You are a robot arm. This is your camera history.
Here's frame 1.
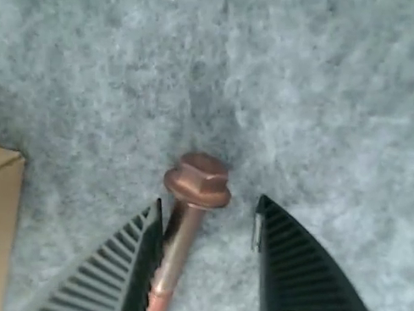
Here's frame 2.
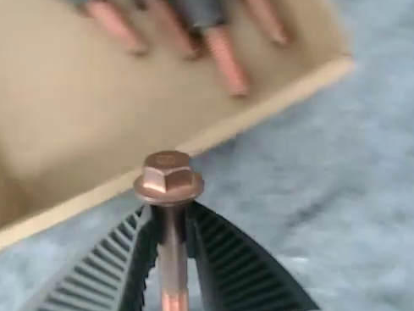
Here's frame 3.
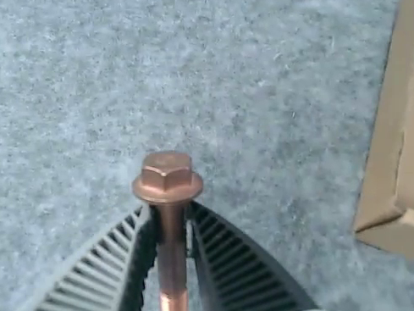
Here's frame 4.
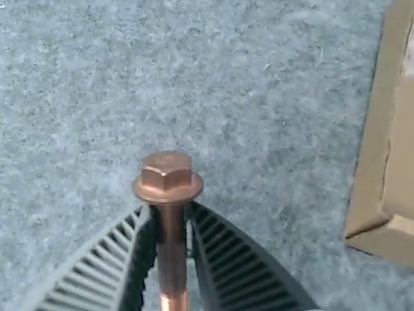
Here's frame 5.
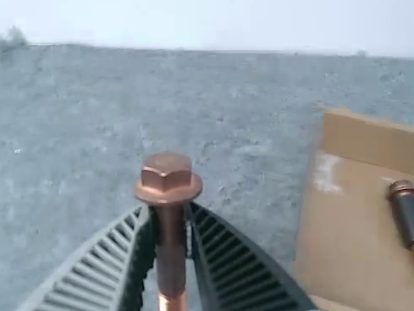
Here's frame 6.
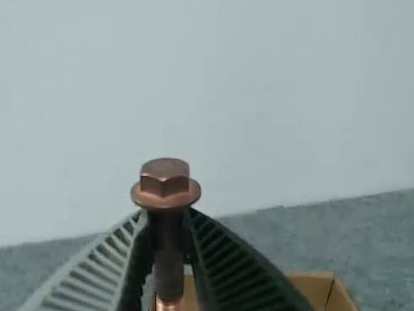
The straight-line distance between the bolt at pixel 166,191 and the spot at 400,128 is 55.7 cm.
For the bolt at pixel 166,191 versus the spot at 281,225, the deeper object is the spot at 281,225.
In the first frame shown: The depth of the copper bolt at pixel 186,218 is 11.6 cm.
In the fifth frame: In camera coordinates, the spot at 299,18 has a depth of 39.8 cm.
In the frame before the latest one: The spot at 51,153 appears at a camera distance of 29.7 cm.
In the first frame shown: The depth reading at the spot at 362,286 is 13.0 cm.
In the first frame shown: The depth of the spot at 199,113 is 12.0 cm.
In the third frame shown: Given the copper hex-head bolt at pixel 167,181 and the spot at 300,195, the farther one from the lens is the spot at 300,195.
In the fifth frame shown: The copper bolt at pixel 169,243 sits 12.2 cm from the camera.
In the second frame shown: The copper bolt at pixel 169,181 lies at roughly 11.0 cm from the camera.
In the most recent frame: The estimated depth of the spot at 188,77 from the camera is 42.6 cm.
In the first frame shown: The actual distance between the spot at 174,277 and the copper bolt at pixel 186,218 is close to 2.5 cm.
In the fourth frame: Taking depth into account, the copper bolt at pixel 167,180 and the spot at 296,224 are 9.0 cm apart.
